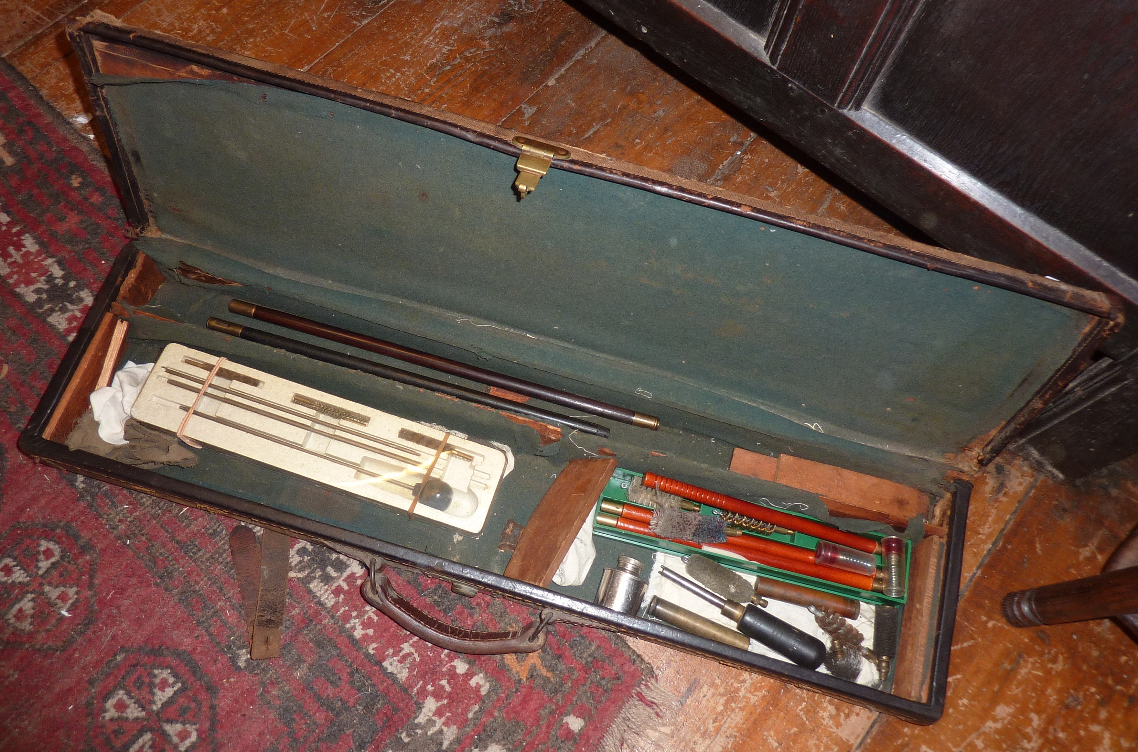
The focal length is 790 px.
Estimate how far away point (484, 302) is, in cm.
67.9
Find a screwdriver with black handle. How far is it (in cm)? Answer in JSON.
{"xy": [759, 625], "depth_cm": 65.7}
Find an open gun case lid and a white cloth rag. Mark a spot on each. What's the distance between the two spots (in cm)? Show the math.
Open gun case lid: pixel (546, 318), depth ~ 67.7 cm
White cloth rag: pixel (118, 400), depth ~ 68.4 cm
Offset in the image plane ~ 37.6 cm
Depth offset = 68.4 - 67.7 = 0.7 cm
Straight-line distance = sqrt(offset in the image plane**2 + depth offset**2) = sqrt(37.6**2 + 0.7**2) = 37.6 cm
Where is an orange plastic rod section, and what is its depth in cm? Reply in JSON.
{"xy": [764, 558], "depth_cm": 66.9}
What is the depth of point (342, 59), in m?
0.869
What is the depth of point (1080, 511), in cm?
76.1
